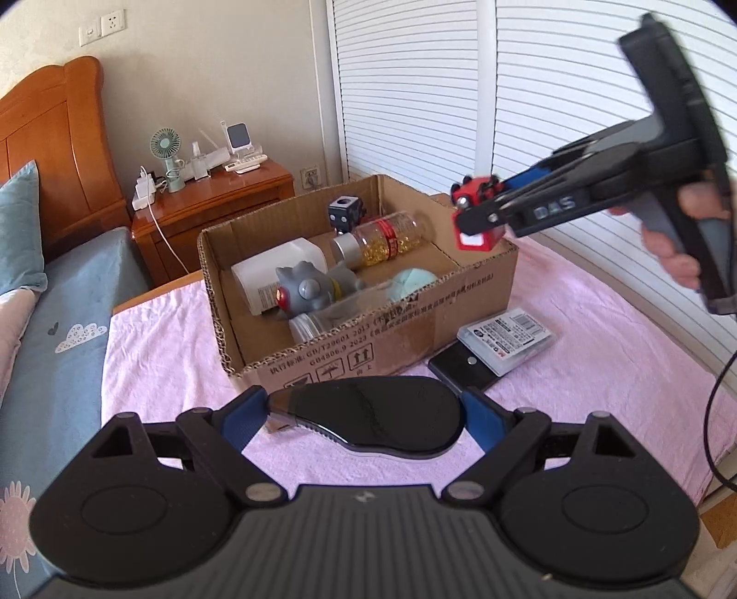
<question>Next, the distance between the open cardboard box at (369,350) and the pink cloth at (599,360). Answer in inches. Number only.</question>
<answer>8.7</answer>
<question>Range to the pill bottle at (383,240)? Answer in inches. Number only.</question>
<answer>13.8</answer>
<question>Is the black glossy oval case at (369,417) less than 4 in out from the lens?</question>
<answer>No.</answer>
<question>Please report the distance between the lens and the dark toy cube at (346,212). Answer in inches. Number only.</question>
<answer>15.4</answer>
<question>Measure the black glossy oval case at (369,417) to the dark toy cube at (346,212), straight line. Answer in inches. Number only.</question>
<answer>12.0</answer>
